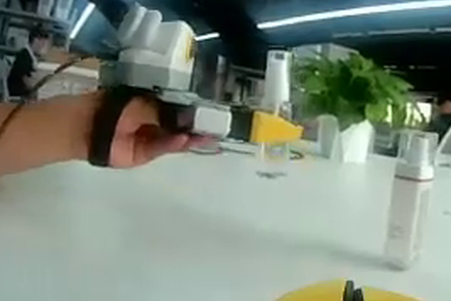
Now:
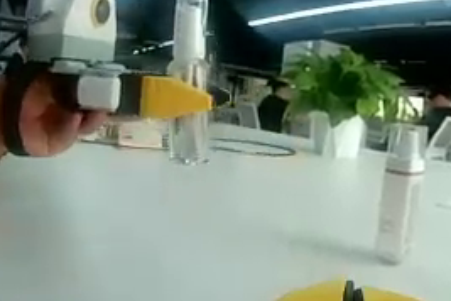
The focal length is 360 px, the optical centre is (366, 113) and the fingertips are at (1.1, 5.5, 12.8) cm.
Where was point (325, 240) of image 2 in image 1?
[331, 245]
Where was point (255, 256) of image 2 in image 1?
[266, 260]
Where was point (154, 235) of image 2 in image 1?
[165, 239]
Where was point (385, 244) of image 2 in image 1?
[394, 250]
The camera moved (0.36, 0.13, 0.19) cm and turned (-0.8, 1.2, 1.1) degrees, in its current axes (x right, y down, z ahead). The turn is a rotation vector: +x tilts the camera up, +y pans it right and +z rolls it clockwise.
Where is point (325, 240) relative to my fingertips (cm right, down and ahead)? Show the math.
Match in image 1: (331, 245)
Lens distortion: small
Without the rotation = (331, 245) rotated by (0.8, -1.2, -1.1) degrees = (326, 240)
Shift in x = 326 − 325 = 1 px, too small to triangulate
Depth ≈ 33.6 cm
Right of the camera ≈ -4.1 cm
Down from the camera ≈ 12.5 cm
Offset = (right, down, depth) − fingertips = (-4.1, 12.5, 33.6) − (1.1, 5.5, 12.8) = (-5.2, 7.0, 20.8) cm
Between the fingers? no
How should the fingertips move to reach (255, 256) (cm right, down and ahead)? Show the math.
Match in image 1: (266, 260)
Lens distortion: too large to triangulate
Depth ≈ 27.3 cm
Right of the camera ≈ -9.2 cm
Down from the camera ≈ 11.9 cm
Offset = (right, down, depth) − fingertips = (-9.2, 11.9, 27.3) − (1.1, 5.5, 12.8) = (-10.3, 6.4, 14.5) cm
Between the fingers? no
